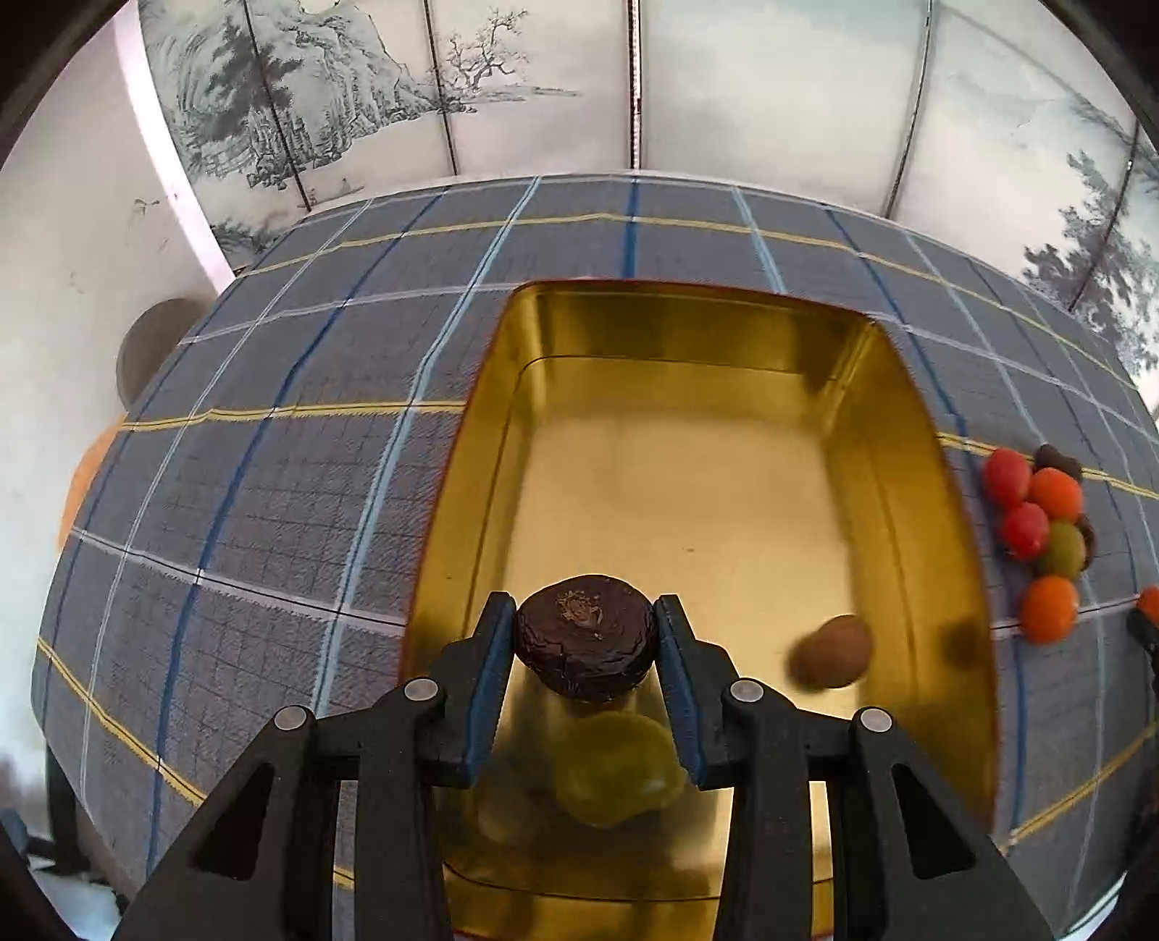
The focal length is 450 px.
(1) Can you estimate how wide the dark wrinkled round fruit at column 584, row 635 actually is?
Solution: 0.035 meters
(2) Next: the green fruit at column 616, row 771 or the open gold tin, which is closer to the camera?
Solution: The green fruit
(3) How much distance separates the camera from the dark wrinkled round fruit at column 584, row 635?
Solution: 0.103 meters
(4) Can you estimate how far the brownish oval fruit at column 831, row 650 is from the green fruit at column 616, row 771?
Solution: 0.078 meters
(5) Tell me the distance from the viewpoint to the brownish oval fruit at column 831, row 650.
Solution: 0.121 meters
